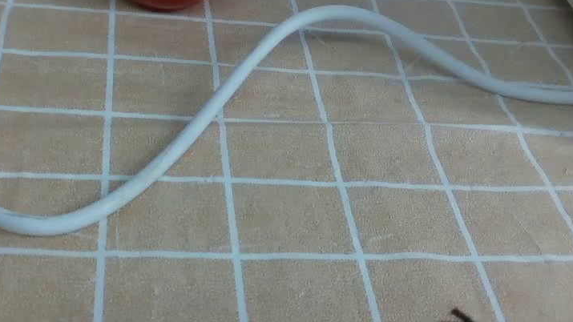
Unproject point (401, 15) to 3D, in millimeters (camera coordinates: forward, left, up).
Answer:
(407, -64, 80)

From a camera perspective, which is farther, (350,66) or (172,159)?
(350,66)

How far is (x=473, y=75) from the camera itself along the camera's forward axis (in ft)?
1.21

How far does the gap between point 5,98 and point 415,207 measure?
170 millimetres

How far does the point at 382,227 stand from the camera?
0.28 metres

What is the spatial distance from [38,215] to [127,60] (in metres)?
0.10

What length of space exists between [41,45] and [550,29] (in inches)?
11.25

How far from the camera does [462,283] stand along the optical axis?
27.3 cm

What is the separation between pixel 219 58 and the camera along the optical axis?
339 millimetres

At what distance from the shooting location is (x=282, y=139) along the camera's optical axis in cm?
30.8

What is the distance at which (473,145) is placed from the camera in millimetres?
339

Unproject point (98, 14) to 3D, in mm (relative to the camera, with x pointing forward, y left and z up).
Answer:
(341, 88, 69)

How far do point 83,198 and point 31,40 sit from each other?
0.10 meters

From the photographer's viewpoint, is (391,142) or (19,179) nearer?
(19,179)

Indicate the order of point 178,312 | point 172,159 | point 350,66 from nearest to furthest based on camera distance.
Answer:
point 178,312, point 172,159, point 350,66

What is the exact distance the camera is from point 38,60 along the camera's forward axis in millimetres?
306

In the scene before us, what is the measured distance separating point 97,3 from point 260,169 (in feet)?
0.41

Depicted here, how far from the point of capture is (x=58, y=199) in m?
0.25

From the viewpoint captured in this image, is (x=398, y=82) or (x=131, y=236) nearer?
(x=131, y=236)

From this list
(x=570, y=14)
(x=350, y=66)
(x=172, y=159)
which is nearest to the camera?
(x=172, y=159)

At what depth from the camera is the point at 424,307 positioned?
0.26 meters

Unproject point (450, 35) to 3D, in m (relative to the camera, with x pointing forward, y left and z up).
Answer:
(0.403, -0.090, 0.069)

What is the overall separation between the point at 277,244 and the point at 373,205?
5.0cm
